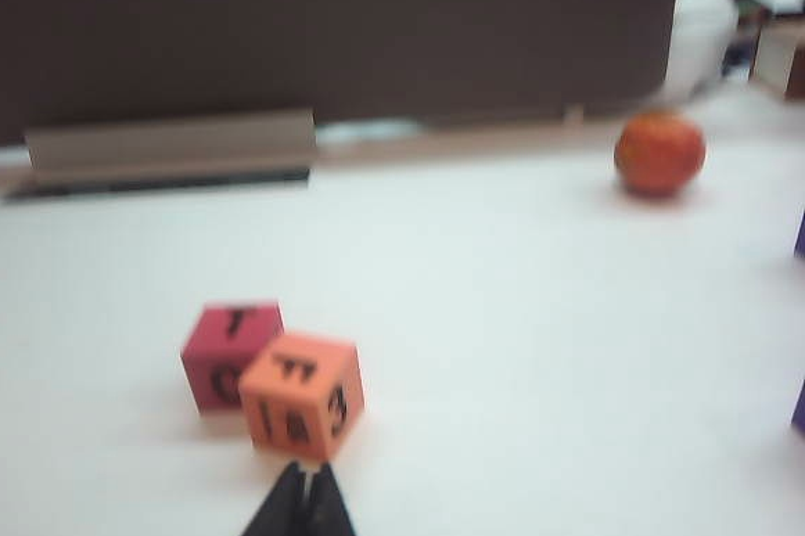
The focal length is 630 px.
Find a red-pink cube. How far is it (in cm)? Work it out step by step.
Position in the image: (229, 355)
Opposite edges: (196, 405), (253, 303)
Size in pixels = sqrt((253 - 196)^2 + (405 - 303)^2) = 117 px
Real size: about 7.2 cm
Depth = focal length * real size / size in pixels = 630 * 7.2 / 117 = 38.8 cm
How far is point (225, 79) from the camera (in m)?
0.765
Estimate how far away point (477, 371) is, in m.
0.409
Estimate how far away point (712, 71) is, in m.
0.811
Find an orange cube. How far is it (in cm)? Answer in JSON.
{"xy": [305, 395], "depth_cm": 33.5}
